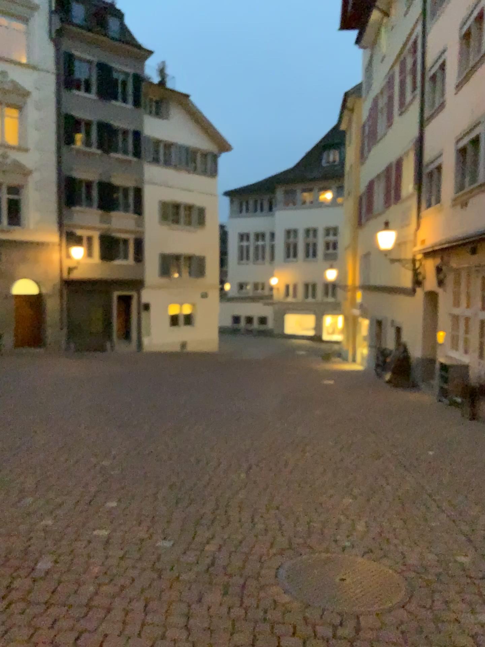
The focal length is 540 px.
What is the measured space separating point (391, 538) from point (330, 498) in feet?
2.80

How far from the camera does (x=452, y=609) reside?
2.77 metres

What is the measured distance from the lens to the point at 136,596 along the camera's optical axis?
2719 millimetres

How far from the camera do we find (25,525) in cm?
355

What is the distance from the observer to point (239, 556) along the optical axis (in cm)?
326

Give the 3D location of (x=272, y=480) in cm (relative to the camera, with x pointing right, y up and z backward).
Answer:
(28, -148, -491)

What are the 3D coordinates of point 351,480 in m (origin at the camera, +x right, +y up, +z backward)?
(1.01, -1.50, -4.97)

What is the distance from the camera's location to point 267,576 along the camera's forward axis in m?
3.02

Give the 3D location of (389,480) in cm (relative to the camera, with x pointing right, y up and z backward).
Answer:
(136, -151, -499)

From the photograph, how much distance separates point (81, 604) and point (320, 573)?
1.32 meters

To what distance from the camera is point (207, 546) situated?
3.39m

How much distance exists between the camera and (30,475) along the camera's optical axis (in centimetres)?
466

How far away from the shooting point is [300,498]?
4.46 m

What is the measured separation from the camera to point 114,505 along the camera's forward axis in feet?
13.3
